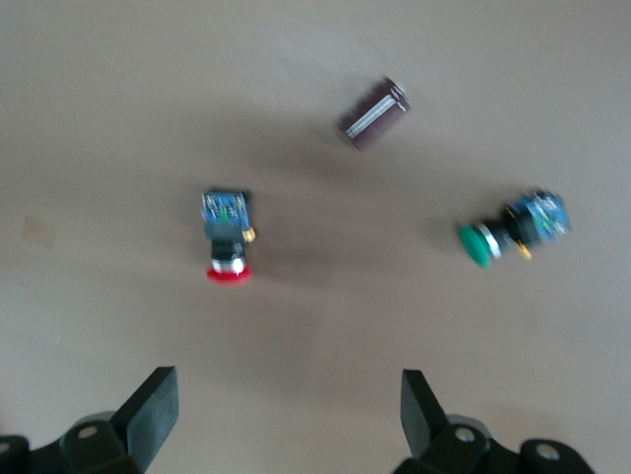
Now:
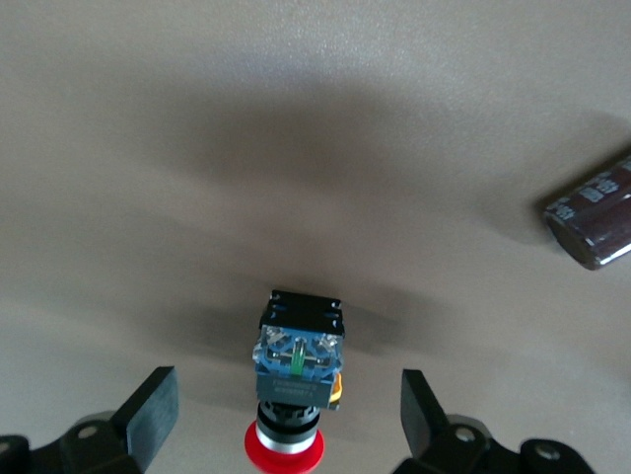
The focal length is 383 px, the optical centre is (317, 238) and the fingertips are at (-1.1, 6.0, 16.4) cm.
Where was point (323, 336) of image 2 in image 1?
[235, 198]
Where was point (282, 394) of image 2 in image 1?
[218, 234]
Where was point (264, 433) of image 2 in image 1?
[215, 262]
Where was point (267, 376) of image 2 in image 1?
[209, 224]
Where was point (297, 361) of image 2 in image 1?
[224, 215]
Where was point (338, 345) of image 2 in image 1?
[244, 204]
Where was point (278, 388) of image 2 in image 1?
[216, 230]
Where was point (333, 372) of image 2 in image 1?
[244, 220]
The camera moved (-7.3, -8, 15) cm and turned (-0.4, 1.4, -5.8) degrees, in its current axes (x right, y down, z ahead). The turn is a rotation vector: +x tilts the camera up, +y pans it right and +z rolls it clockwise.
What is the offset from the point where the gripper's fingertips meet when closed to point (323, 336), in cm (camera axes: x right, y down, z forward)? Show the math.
Match in image 1: (235, 198)
Lens distortion: small
Corrected for the turn = (235, 198) rotated by (0.4, -1.4, 5.8) degrees = (230, 186)
Shift in y = 186 - 336 = -150 px
Pixels from centre = 186 - 238 = -52 px
Depth = (focal length × move down - pixels from centre × move ahead) / shift = (383 × (-8) - (-52) × 15) / (-150) = (-3064 - (-780)) / (-150) = -2284 / (-150) = 15.2 cm
Right of the camera = (x - centre x) × depth / focal length = (323 - 317) × 15.2 / 383 = 0.2 cm
Down from the camera = (y - centre y) × depth / focal length = (336 - 238) × 15.2 / 383 = 3.9 cm
Offset = (right, down, depth) - fingertips = (0.2, 3.9, 15.2) - (-1.1, 6.0, 16.4) = (1.3, -2.1, -1.2) cm
If I closed now, would that point be between the fingertips? no
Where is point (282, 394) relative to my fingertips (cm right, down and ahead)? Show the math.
Match in image 1: (218, 234)
Lens distortion: small
Corrected for the turn = (218, 234) rotated by (0.4, -1.4, 5.8) degrees = (209, 221)
Shift in y = 221 - 394 = -173 px
Pixels from centre = 221 - 238 = -17 px
Depth = (focal length × move down - pixels from centre × move ahead) / shift = (383 × (-8) - (-17) × 15) / (-173) = (-3064 - (-255)) / (-173) = -2809 / (-173) = 16.2 cm
Right of the camera = (x - centre x) × depth / focal length = (282 - 317) × 16.2 / 383 = -1.5 cm
Down from the camera = (y - centre y) × depth / focal length = (394 - 238) × 16.2 / 383 = 6.6 cm
Offset = (right, down, depth) - fingertips = (-1.5, 6.6, 16.2) - (-1.1, 6.0, 16.4) = (-0.4, 0.6, -0.2) cm
If I closed now, would that point be between the fingertips? yes
